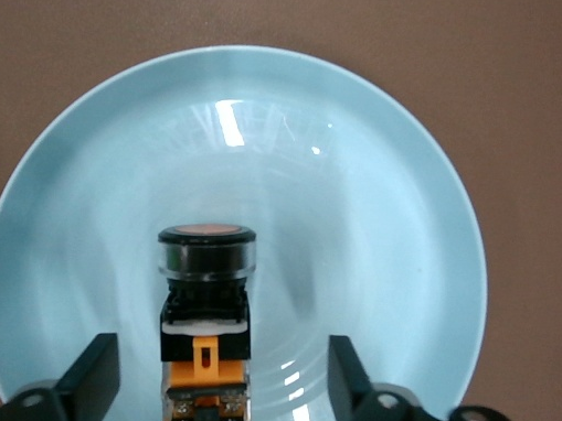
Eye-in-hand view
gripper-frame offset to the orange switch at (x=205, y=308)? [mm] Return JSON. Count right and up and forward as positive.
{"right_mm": -4, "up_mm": 30, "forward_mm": -23}
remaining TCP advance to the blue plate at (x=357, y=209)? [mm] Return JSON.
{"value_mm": 15}
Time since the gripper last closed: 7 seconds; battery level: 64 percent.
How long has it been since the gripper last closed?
It has been 7 seconds since the gripper last closed.
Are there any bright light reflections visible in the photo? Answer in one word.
Yes
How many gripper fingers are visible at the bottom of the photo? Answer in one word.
Two
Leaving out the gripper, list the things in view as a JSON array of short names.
["light blue plate", "black and orange push-button switch", "brown surface"]
